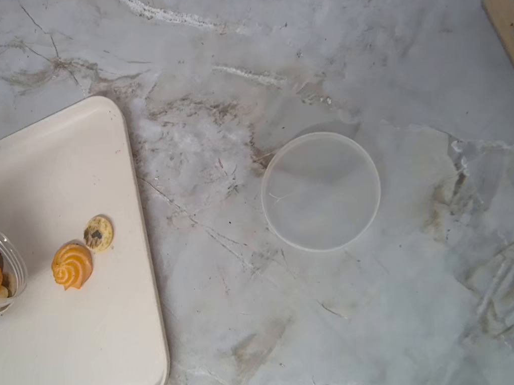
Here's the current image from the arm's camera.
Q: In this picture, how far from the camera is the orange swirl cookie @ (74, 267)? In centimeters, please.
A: Estimated at 31.0 cm.
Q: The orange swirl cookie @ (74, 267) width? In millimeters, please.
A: About 38 mm across.
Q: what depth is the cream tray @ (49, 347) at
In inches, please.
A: Somewhere near 12.7 in.
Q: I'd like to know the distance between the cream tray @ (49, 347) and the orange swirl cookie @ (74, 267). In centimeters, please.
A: My estimate is 7.9 cm.
